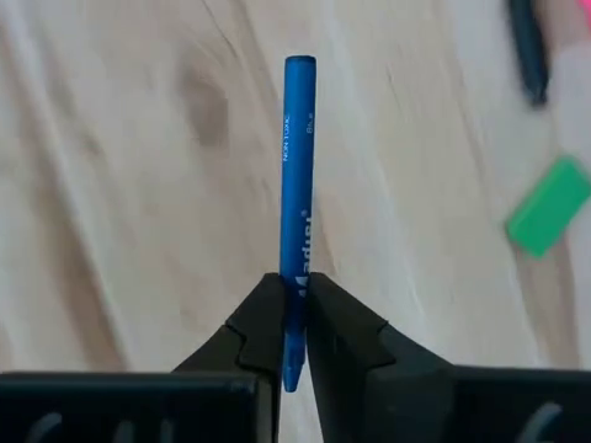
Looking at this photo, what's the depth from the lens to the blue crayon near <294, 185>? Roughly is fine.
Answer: roughly 0.09 metres
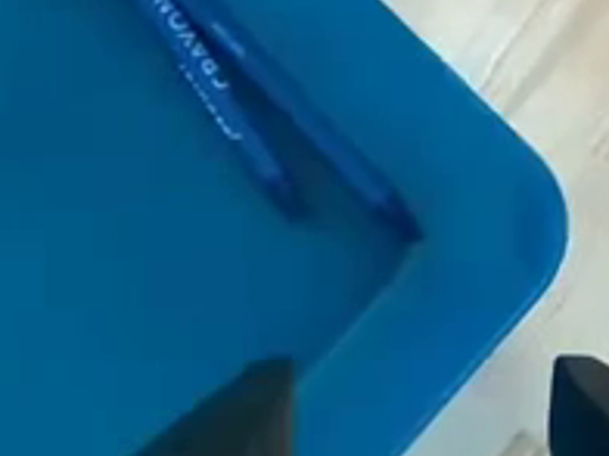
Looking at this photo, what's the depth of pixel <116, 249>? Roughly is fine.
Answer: roughly 0.25 metres
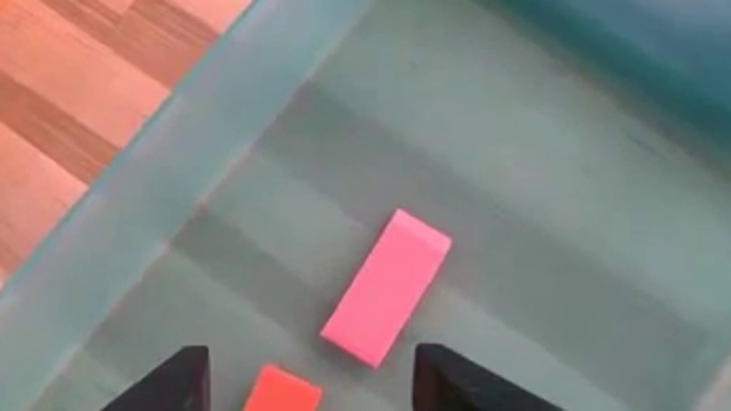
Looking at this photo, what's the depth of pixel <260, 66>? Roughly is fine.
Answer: roughly 0.23 metres
